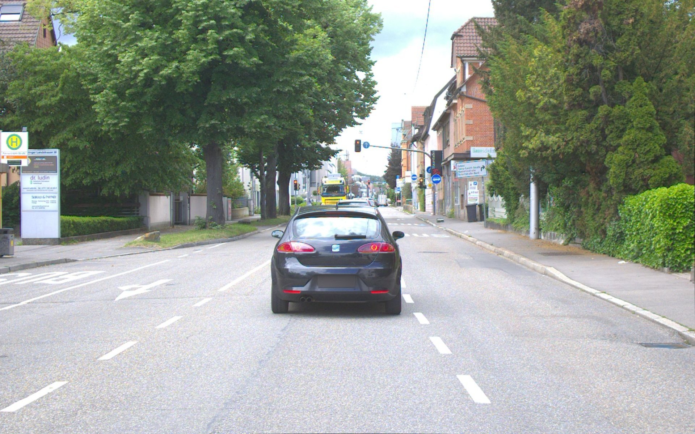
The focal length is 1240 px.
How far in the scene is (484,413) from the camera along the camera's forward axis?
881 centimetres

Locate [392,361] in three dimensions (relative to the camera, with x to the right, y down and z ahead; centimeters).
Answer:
(45, 141, 1179)

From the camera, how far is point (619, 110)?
2737 cm

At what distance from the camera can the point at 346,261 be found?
1539cm

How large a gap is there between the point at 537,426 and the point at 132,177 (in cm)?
4799

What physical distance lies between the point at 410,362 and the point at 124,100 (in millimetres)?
38900

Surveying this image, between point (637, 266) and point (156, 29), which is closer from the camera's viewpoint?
point (637, 266)

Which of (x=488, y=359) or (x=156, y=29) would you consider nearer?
(x=488, y=359)

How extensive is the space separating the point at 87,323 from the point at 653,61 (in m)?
16.5

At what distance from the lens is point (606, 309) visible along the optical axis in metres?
18.0

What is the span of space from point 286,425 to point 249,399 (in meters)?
1.27

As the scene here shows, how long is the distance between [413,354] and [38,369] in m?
3.66

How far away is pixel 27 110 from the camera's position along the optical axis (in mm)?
54957

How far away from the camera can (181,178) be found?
188 feet

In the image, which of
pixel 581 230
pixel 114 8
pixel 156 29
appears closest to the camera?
pixel 581 230

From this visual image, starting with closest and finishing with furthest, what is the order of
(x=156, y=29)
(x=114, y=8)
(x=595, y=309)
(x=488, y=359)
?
1. (x=488, y=359)
2. (x=595, y=309)
3. (x=114, y=8)
4. (x=156, y=29)

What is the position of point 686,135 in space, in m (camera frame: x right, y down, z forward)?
(7.78, -1.75, 28.31)

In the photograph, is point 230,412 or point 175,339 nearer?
point 230,412

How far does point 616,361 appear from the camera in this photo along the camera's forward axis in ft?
39.0

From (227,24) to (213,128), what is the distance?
413 cm

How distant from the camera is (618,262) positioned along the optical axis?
89.4 feet

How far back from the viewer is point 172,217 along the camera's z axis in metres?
61.2

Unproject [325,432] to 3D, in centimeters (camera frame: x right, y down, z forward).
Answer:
(-13, 141, 804)
